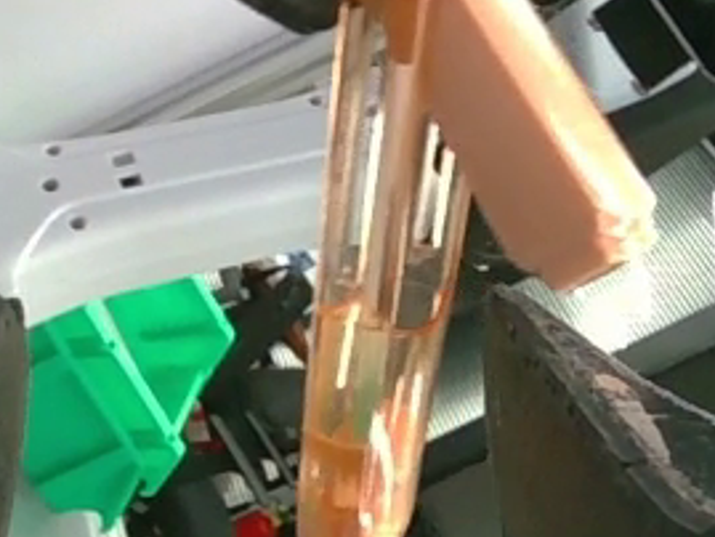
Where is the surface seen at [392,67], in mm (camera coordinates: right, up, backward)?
(4, 23, -128)

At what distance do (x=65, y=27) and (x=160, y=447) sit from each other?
29.3 centimetres

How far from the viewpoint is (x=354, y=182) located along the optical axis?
13.3 cm

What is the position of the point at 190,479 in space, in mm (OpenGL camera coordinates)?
(-434, -538, -2985)

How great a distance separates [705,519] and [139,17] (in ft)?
2.335

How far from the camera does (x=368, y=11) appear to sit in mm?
128

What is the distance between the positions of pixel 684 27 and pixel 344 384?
0.509 ft

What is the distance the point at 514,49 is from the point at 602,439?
0.048 meters

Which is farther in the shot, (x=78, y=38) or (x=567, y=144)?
(x=78, y=38)

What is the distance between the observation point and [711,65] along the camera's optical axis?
10.08 inches

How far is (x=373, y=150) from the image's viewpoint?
0.131 meters

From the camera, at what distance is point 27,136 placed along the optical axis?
791 mm

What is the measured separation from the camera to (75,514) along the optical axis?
0.857 m

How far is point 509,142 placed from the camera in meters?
0.126

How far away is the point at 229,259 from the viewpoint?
0.456 meters

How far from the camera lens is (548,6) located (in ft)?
0.748

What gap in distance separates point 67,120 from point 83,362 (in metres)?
0.174

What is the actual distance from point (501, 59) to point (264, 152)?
32.6 centimetres

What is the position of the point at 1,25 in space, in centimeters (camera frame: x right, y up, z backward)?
(-22.8, 15.5, -71.0)
